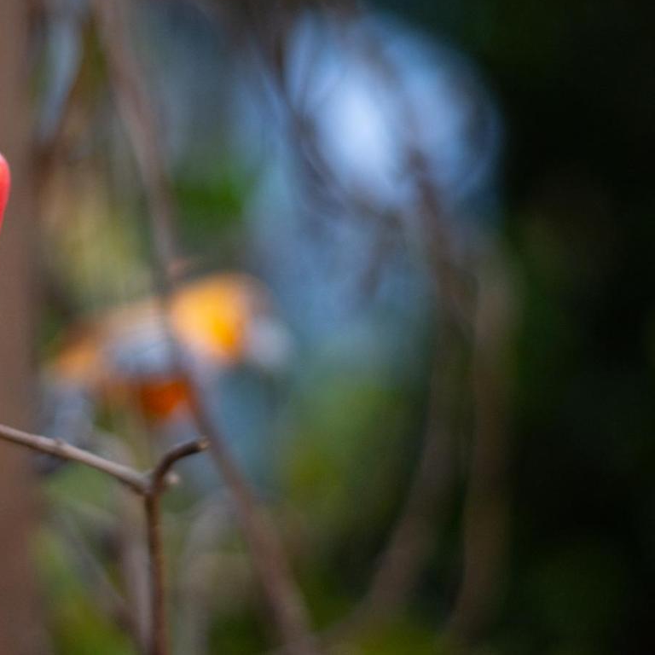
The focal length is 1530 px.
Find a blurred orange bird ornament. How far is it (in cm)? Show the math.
Location: (147, 354)
Endpoints: (47, 382), (274, 315)
Apparent span = sqrt((274 - 47)**2 + (382 - 315)**2) = 237 px
Actual span ~ 12.4 cm
Distance from the camera = focal length * actual span / apparent span = 1530 * 12.4 / 237 = 80.1 cm
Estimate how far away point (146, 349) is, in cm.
75.2
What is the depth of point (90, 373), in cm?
77.0
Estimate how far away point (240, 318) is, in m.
0.82
